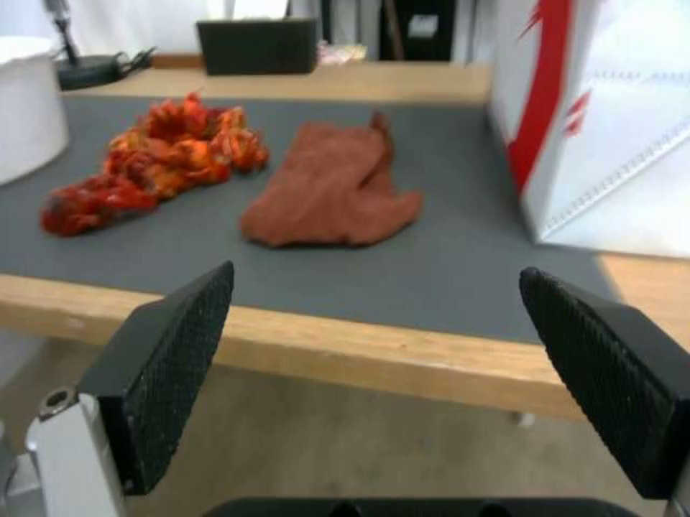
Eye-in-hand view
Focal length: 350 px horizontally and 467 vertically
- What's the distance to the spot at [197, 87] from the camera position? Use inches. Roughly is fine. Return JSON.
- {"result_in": 27}
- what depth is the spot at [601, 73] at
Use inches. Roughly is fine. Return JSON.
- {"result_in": 9}
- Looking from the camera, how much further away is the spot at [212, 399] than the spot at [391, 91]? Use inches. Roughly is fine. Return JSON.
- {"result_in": 20}
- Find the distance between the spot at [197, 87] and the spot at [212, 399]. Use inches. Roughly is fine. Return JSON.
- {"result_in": 30}
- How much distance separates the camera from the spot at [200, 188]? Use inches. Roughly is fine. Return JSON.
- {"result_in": 14}
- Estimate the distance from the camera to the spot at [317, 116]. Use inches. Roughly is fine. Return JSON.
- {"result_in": 21}
